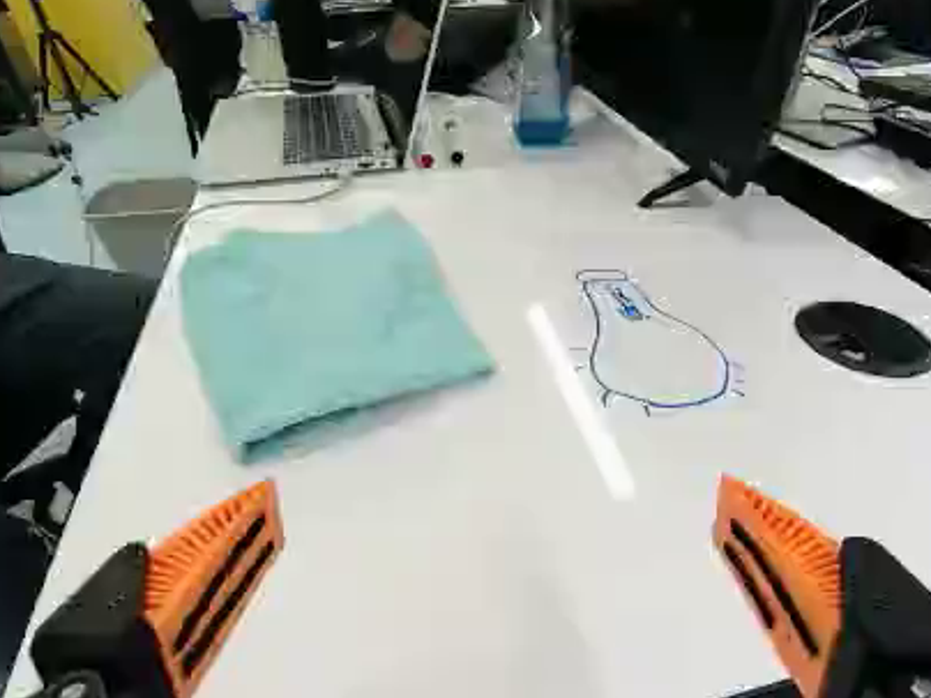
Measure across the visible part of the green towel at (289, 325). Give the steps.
Real size ≈ 18.5 cm
Edges: (191, 356), (442, 277)
Apparent size = √((442 - 191)² + (356 - 277)²) = 263 px
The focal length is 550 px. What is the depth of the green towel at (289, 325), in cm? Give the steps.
Depth = focal length · real size / apparent size = 550 · 18.5 / 263 = 38.7 cm
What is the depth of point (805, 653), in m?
0.126
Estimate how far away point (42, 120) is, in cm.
306.4
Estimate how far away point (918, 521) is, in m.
0.268
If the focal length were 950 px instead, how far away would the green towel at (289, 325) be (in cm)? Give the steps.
Depth = focal length · real size / apparent size = 950 · 18.5 / 263 = 66.8 cm
